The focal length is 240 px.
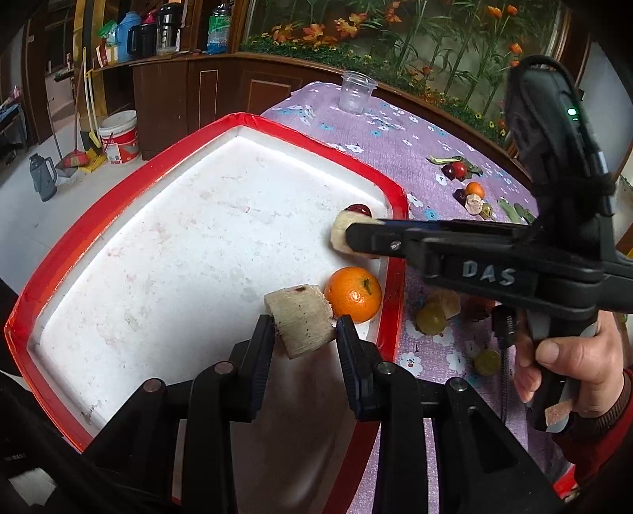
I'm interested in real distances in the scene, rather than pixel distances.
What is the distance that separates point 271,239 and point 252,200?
43mm

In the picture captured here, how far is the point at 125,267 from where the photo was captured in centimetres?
12.9

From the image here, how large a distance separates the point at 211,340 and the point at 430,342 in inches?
6.18

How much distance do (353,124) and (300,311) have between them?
1.334 ft

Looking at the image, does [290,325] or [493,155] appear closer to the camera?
[290,325]

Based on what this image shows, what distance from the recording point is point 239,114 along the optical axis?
225 millimetres

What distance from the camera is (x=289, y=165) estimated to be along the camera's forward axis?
0.238 meters

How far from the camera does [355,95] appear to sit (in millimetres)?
409

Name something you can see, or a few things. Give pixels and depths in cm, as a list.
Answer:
- pale cut chunk (300, 320): 10.8 cm

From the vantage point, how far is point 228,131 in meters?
0.228

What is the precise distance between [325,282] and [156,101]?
1.538 meters

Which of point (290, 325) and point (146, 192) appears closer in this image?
point (290, 325)

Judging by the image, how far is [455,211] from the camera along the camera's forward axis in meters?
0.296

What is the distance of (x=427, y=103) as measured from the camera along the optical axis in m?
1.012

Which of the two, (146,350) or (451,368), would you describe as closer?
(146,350)

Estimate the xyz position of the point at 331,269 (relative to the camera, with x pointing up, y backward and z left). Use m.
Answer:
(-0.007, -0.174, -0.019)

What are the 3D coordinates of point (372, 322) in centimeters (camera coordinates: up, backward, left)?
(-4.2, -15.3, -4.5)

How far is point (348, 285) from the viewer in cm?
13.5
